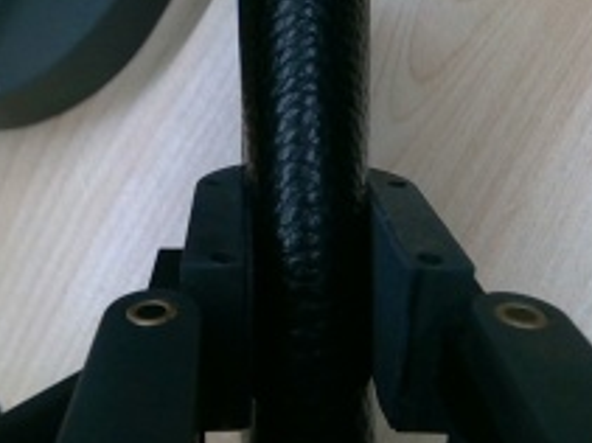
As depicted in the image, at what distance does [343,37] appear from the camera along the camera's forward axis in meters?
0.089

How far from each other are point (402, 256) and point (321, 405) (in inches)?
0.98

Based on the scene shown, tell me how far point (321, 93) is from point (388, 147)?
0.371 ft

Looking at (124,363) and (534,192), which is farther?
(534,192)

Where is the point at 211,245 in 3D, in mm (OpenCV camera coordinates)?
(-12, 3, 82)

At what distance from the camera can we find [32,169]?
22.3 cm

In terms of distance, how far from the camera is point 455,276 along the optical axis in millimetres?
77

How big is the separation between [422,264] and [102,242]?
16.1 cm

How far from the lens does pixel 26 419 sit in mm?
63

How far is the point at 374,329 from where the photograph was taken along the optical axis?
0.297ft

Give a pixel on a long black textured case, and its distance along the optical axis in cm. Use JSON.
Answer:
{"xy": [301, 99], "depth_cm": 8.8}

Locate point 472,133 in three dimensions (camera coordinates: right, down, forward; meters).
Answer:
(0.055, -0.028, 0.194)

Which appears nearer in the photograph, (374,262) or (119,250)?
(374,262)

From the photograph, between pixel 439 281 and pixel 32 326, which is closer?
pixel 439 281

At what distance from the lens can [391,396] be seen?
84 millimetres

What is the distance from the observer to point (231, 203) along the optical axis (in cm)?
9.5

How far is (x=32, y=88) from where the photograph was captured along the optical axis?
0.647ft

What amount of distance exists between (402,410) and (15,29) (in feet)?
0.721
